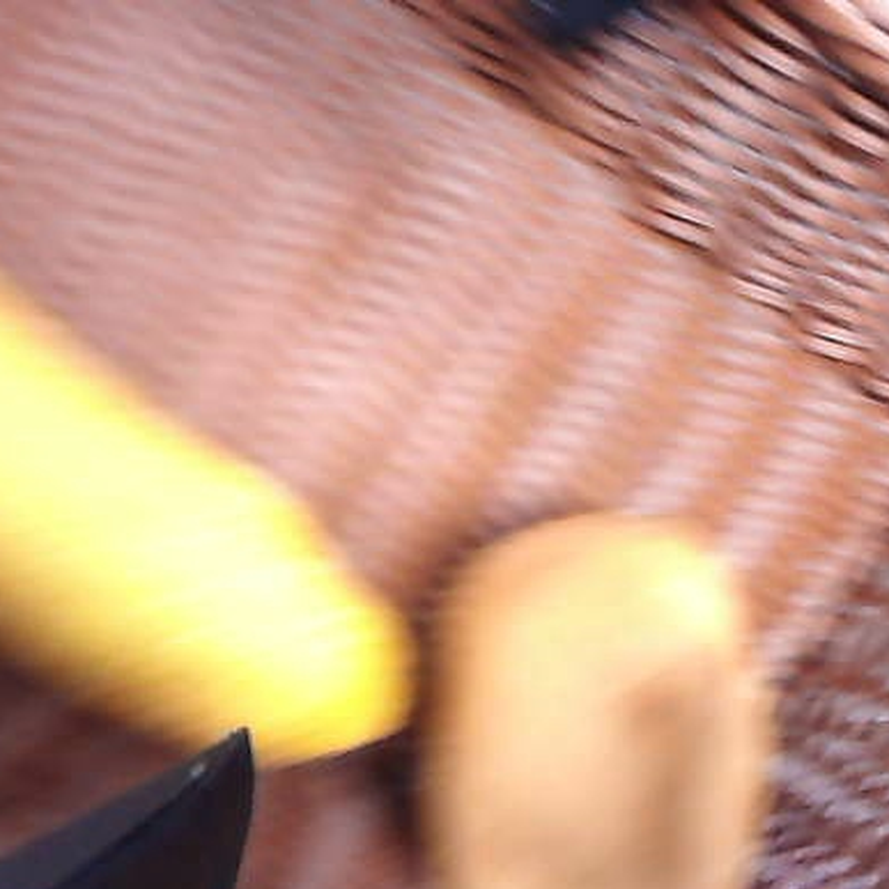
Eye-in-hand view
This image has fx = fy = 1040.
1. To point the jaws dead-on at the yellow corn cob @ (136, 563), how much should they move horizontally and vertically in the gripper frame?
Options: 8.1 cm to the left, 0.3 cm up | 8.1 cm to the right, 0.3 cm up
8.1 cm to the left, 0.3 cm up
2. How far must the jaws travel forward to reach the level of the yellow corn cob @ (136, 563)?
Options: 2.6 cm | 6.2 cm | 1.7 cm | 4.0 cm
6.2 cm
